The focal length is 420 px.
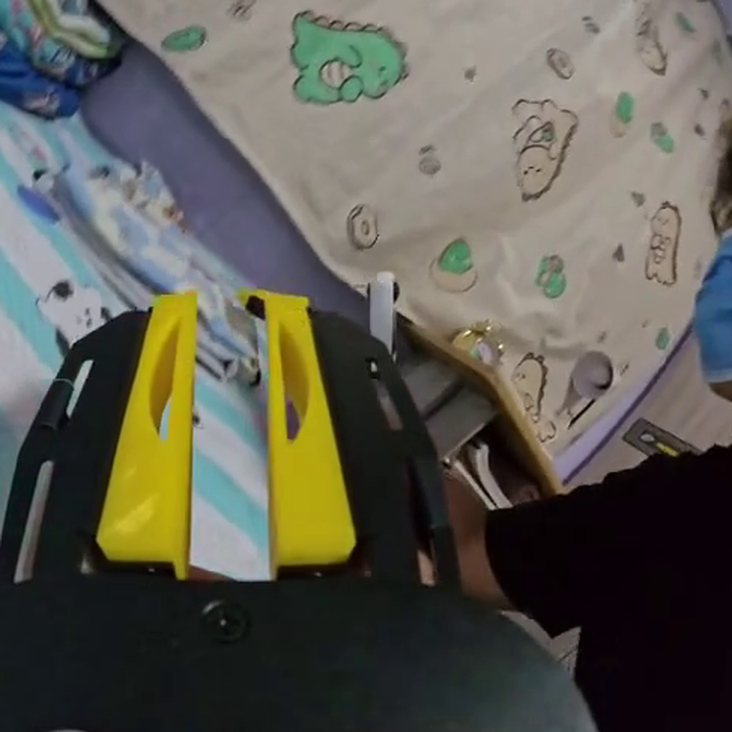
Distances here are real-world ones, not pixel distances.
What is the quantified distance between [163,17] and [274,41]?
0.197 metres

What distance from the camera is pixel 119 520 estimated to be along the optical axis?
61 millimetres

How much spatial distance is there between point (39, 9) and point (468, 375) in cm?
77.4

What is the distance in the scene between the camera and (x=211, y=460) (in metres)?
0.315

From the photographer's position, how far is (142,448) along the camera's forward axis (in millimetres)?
72

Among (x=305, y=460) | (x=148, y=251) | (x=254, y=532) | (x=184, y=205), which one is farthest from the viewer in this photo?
(x=184, y=205)

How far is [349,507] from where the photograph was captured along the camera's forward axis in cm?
7.4

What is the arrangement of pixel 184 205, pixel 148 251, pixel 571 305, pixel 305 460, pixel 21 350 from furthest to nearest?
pixel 571 305 > pixel 184 205 > pixel 148 251 > pixel 21 350 > pixel 305 460

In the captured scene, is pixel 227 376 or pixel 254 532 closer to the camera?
pixel 254 532

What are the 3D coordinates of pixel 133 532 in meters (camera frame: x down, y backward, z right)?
(0.029, -0.060, -0.036)

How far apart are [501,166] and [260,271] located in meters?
0.515

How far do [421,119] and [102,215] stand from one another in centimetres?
57.8

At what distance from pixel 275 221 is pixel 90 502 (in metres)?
0.741

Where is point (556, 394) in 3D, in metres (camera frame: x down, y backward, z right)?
(0.079, -1.027, 0.473)

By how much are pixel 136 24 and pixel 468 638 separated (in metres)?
0.817

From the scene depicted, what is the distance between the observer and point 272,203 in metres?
0.717

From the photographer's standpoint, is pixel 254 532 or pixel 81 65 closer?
pixel 254 532

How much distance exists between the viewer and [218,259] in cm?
74.6

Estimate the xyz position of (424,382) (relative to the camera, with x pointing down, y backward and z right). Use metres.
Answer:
(0.028, -0.728, 0.099)

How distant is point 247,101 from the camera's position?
571mm

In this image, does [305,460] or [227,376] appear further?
[227,376]

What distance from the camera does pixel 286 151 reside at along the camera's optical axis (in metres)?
0.625

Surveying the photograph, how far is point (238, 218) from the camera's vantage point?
2.363 feet
